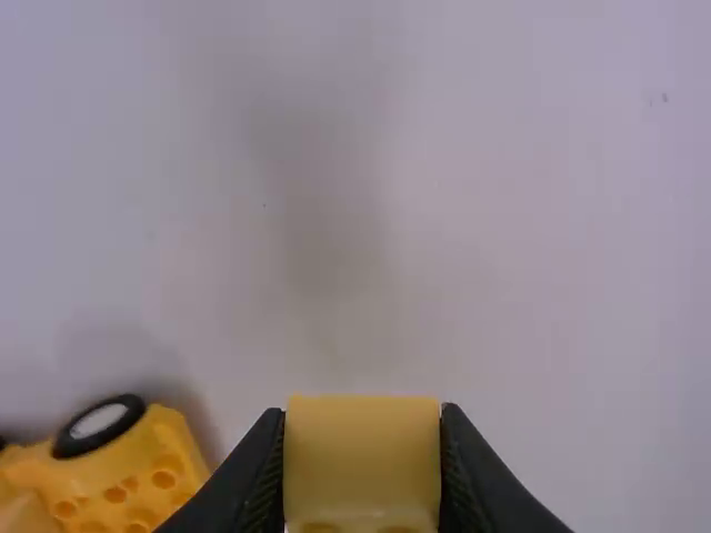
Q1. Does the gap between the lens and pixel (397, 109) exceed 9 cm?
A1. yes

Q2. Point to a yellow block, then give the depth in cm.
A2. (361, 455), 8.5 cm

Q3. distance camera pixel (136, 288)
Use cm. Leave out the unit.
A3. 14.2

